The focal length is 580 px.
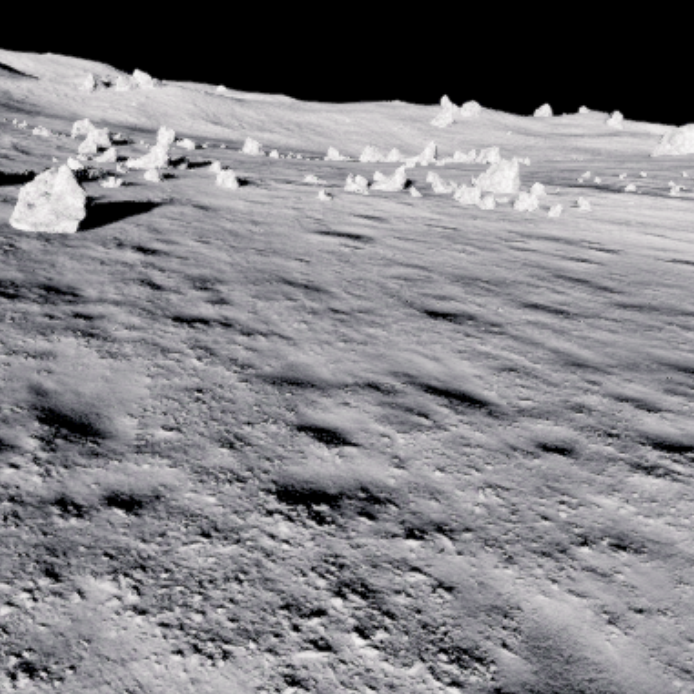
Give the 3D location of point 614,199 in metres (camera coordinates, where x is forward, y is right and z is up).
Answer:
(24.34, 10.02, 5.56)

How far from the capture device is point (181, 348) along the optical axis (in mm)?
6890

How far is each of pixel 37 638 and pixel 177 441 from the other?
2.21m

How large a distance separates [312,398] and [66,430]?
98.8 inches

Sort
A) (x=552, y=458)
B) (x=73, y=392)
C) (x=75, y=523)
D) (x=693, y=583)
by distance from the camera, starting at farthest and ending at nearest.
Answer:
(x=552, y=458)
(x=73, y=392)
(x=693, y=583)
(x=75, y=523)

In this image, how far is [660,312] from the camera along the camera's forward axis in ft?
37.9

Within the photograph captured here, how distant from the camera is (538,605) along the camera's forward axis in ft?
12.7

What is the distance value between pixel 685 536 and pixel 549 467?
1.14 metres

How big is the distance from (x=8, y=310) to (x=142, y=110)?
258ft

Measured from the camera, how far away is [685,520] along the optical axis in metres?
5.17

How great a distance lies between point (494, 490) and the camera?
200 inches

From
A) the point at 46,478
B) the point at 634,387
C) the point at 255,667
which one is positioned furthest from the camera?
the point at 634,387

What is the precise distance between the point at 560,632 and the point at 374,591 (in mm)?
1137

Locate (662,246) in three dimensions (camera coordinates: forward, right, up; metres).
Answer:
(17.38, 8.40, 2.66)

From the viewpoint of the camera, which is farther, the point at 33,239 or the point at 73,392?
the point at 33,239

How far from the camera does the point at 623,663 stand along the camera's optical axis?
3548 millimetres

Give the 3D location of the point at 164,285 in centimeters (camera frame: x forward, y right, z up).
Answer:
(922, -299, 100)

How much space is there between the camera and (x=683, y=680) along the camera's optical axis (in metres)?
3.53

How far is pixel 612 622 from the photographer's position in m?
3.86

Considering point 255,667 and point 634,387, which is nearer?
point 255,667

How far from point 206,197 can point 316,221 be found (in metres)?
4.33

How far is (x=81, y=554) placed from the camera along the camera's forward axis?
347cm

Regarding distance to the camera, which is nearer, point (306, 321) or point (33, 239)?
point (306, 321)
